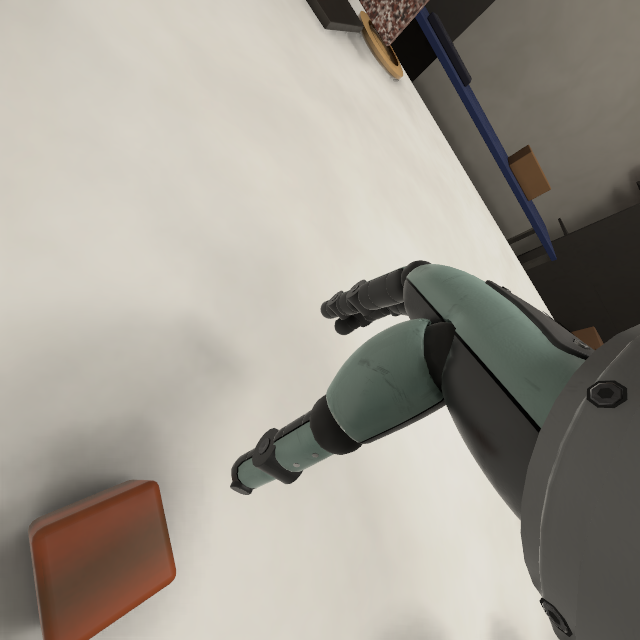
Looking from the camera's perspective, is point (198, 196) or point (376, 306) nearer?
point (376, 306)

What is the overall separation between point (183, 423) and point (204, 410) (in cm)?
1.6

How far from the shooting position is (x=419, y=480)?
0.348 meters

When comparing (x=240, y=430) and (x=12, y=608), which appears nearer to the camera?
(x=12, y=608)

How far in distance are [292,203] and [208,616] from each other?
1.197 ft

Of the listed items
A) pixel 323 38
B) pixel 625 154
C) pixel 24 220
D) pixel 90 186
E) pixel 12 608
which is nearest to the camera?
pixel 12 608

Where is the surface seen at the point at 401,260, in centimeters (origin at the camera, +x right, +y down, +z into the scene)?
(13.8, -10.1, 51.7)

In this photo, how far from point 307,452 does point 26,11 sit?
367mm

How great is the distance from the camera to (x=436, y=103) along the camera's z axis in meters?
3.293

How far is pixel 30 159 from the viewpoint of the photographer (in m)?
0.194

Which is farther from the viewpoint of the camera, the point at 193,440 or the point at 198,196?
the point at 198,196

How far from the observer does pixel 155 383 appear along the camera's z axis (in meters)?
0.199

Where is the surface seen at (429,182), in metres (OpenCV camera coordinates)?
(0.285, -0.358, 0.795)

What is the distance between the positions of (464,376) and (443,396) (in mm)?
10

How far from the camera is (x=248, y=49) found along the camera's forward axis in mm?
417

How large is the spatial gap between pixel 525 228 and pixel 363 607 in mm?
4466

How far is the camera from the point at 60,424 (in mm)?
162

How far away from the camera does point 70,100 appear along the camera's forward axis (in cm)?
22.5

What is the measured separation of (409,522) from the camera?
0.314 m

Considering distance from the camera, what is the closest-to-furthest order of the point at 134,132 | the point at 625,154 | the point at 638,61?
the point at 134,132
the point at 638,61
the point at 625,154

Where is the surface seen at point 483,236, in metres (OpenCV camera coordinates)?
(0.541, -0.276, 1.010)

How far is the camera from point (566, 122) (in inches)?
118.41

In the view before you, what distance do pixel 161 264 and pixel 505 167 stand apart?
2969mm
